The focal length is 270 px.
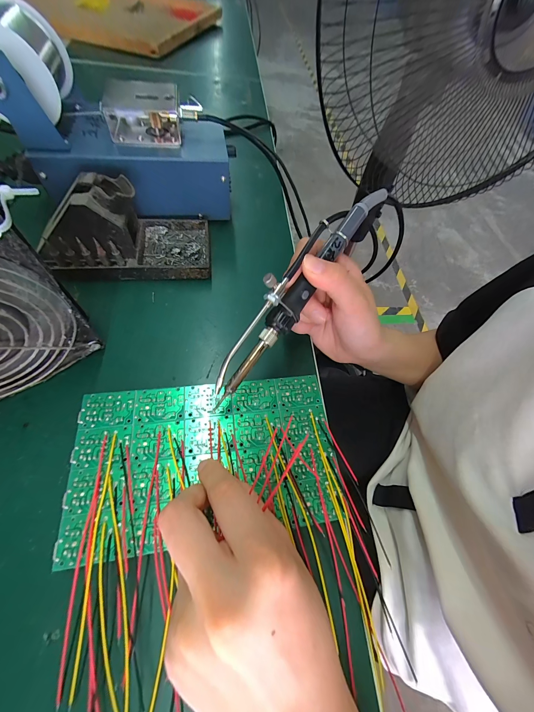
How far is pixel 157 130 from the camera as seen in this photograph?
0.27 meters

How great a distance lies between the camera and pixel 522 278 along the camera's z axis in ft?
0.73

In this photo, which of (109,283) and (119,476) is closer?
(119,476)

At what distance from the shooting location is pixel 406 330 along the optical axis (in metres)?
1.26

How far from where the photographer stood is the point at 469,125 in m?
0.39

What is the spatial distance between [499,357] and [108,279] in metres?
0.36

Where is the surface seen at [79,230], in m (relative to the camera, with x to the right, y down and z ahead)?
(-0.159, -0.106, 0.226)

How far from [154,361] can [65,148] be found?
20.9 cm

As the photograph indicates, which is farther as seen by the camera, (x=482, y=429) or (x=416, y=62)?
(x=416, y=62)

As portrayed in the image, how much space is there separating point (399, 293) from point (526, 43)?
1122 millimetres

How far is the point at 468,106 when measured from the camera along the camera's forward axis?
1.180ft

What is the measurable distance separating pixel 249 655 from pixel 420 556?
0.24 meters

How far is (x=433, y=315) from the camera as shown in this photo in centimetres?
129.9

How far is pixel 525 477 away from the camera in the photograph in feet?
0.59

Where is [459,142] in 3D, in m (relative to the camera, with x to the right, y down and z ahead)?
(0.302, -0.335, 0.417)

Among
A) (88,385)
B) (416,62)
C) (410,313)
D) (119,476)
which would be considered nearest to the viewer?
(119,476)

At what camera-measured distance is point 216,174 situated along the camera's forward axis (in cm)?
26.9

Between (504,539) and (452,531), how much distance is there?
0.07 m

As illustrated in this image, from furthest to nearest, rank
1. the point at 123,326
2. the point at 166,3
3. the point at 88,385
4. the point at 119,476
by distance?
the point at 166,3
the point at 123,326
the point at 88,385
the point at 119,476

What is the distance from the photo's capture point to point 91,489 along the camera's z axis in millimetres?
165

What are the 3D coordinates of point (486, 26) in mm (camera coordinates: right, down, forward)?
(213, -320, 258)

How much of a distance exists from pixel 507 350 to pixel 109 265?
0.35 metres
